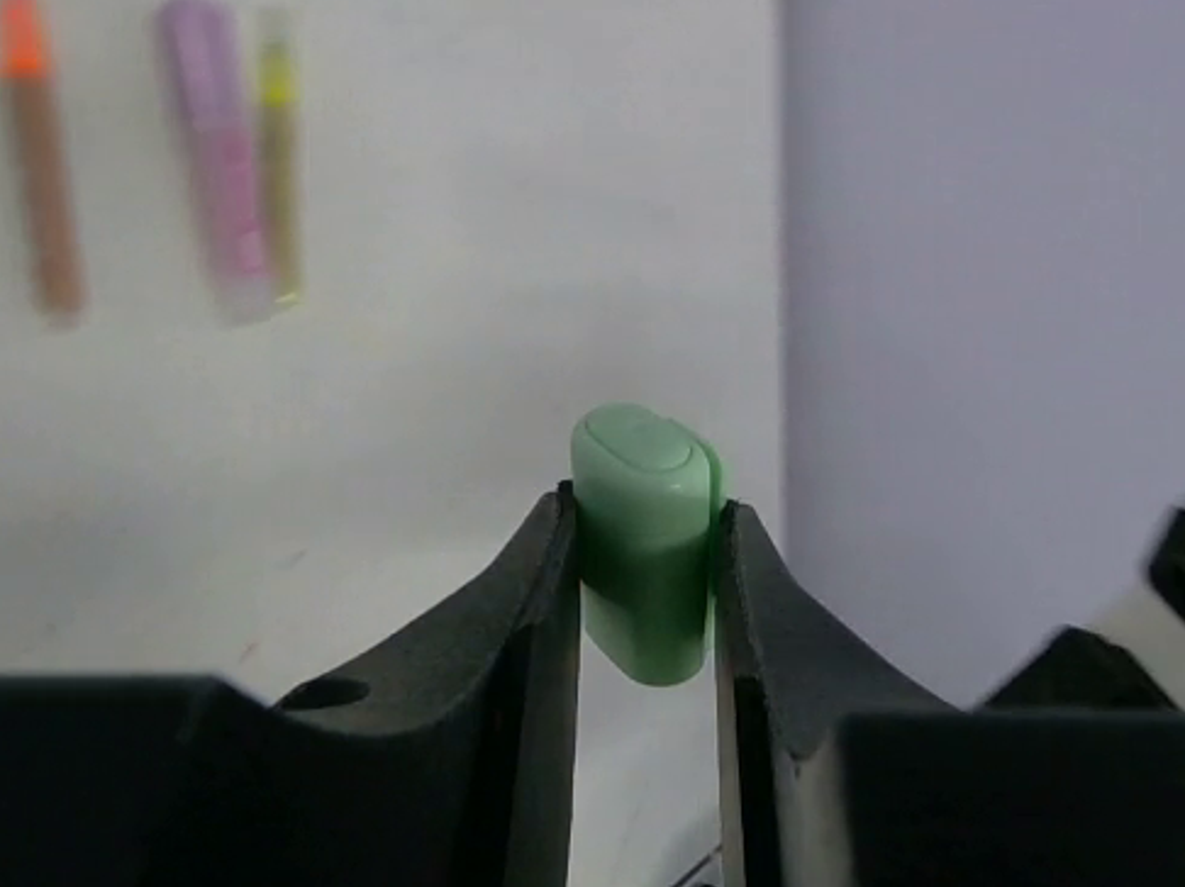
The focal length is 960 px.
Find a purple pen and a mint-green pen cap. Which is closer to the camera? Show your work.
Purple pen: pixel (193, 23), depth ~ 33.9 cm
Mint-green pen cap: pixel (647, 478), depth ~ 12.9 cm
Compare the depths: 12.9 < 33.9
Closer to the camera: mint-green pen cap
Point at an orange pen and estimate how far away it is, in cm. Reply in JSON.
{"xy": [20, 23], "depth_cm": 30.2}
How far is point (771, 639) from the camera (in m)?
0.091
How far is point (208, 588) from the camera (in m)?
0.363
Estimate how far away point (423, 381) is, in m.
0.457
